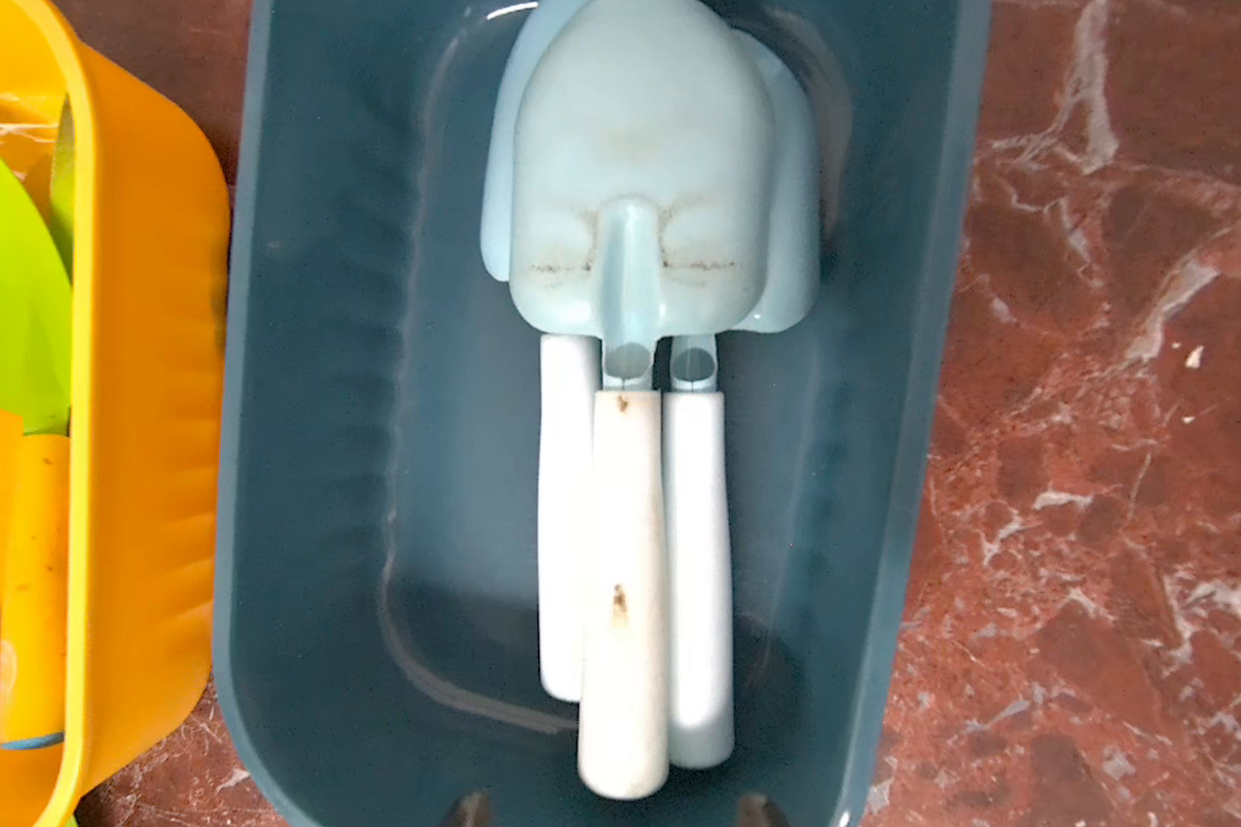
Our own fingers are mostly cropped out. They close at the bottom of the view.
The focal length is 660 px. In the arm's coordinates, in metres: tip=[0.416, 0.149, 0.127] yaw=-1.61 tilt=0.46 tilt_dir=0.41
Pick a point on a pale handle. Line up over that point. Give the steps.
Pale handle: pixel (626, 647)
Going straight down, the gripper lands at: (686, 620)
Offset right in the image ≈ -0.014 m
Offset up in the image ≈ -0.003 m
Image right, in the arm's axes = (cos(yaw), sin(yaw)) = (cos(-1.61), sin(-1.61)) = (-0.039, -0.999)
Image up, in the arm's axes = (-sin(yaw), cos(yaw)) = (0.999, -0.039)
Move = offset right × image right + offset up × image up = -0.014 × (-0.039, -0.999) + (-0.003) × (0.999, -0.039) = (-0.002, 0.014) m
Target = tip + move = (0.416, 0.149) + (-0.002, 0.014) = (0.414, 0.163) m
Distance to move = √((-0.002)² + 0.014²) = 0.014 m
Lined up already (within 0.02 m)? 0.014 < 0.02, so yes
